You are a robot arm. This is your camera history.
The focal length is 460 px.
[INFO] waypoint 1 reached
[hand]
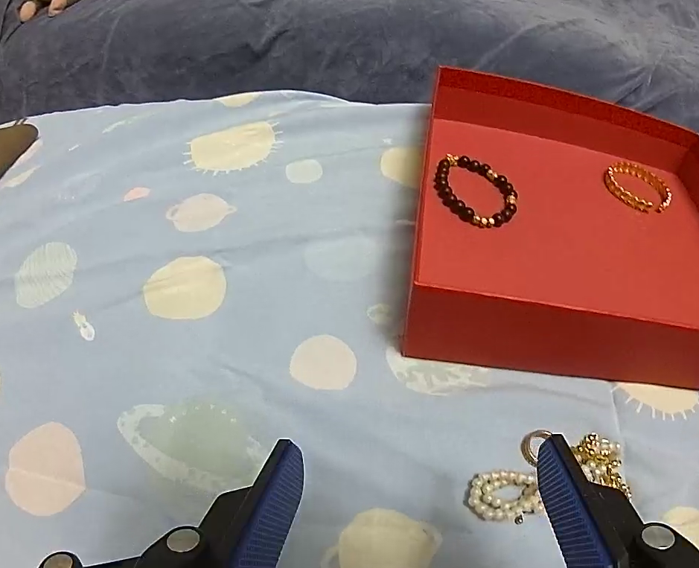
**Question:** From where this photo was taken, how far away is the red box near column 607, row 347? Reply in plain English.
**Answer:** Roughly 180 mm.

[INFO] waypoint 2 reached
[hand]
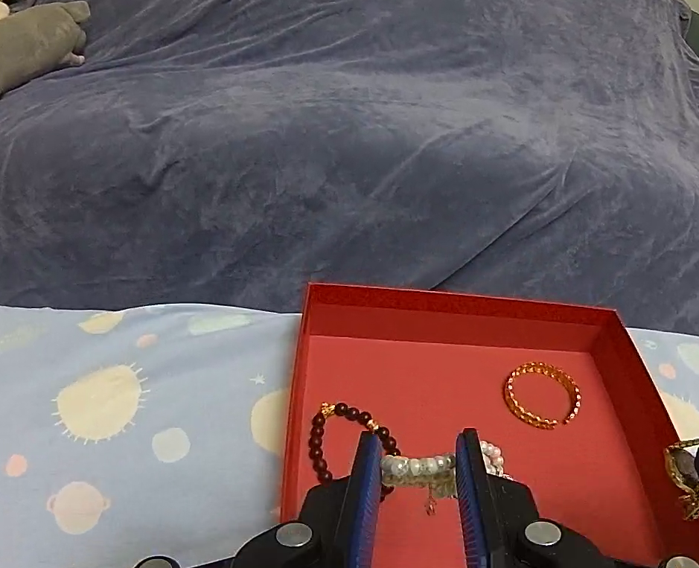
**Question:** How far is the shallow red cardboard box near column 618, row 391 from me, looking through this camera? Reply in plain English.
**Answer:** Its depth is about 298 mm.

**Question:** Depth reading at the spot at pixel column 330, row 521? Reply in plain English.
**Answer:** It's 82 mm away.

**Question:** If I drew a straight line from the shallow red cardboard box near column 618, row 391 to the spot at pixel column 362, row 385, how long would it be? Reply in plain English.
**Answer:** Roughly 194 mm.

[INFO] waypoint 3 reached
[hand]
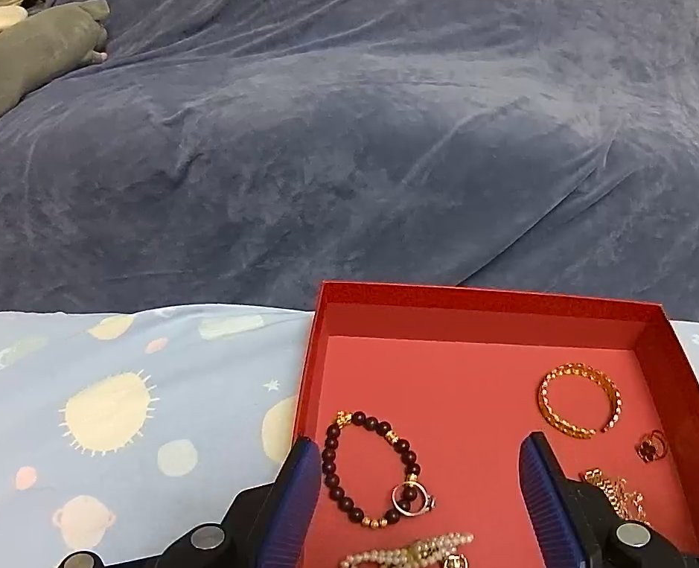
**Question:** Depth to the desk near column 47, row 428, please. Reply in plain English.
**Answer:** I'd estimate 252 mm.

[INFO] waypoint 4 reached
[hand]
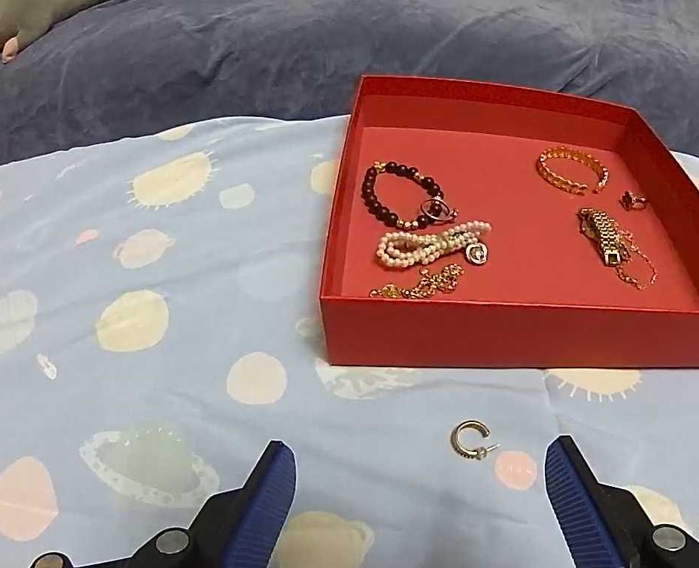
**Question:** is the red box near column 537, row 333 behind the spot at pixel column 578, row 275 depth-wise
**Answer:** No.

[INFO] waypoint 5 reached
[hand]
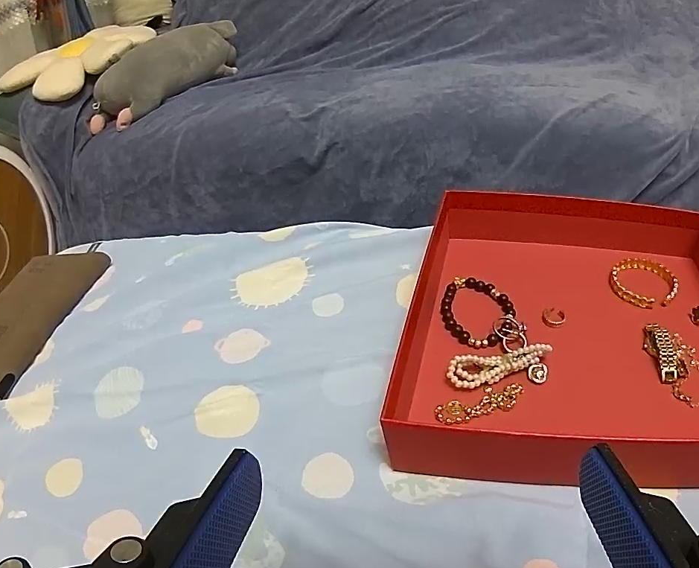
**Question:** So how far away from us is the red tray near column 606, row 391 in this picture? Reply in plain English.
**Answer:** I'd estimate 253 mm.

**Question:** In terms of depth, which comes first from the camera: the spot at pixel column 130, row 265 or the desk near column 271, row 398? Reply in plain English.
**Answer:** It looks like the desk near column 271, row 398 is nearer.

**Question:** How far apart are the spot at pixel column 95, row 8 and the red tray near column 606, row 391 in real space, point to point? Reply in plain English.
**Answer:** 2080 mm or so.

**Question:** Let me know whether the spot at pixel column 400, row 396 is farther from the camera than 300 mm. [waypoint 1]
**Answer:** No.

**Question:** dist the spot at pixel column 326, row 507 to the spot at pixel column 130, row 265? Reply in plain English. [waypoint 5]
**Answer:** Best guess: 362 mm.

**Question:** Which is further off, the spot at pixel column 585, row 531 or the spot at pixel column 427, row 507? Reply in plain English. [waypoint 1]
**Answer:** The spot at pixel column 427, row 507 sits farther back.

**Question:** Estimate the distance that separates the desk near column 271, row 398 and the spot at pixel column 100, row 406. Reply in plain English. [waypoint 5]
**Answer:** About 144 mm apart.

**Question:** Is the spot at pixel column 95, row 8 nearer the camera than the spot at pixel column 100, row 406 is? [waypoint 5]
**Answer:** No.

